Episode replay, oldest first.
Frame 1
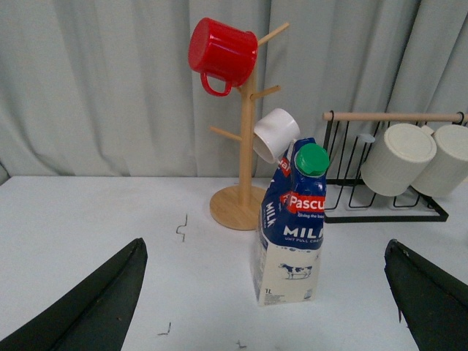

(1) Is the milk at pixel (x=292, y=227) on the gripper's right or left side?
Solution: It's right for the milk at pixel (x=292, y=227).
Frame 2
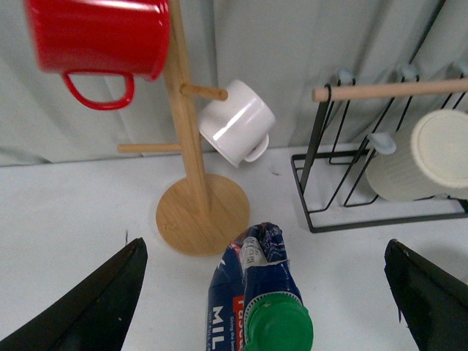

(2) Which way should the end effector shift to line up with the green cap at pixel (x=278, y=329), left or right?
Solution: Pretty sure it's right.
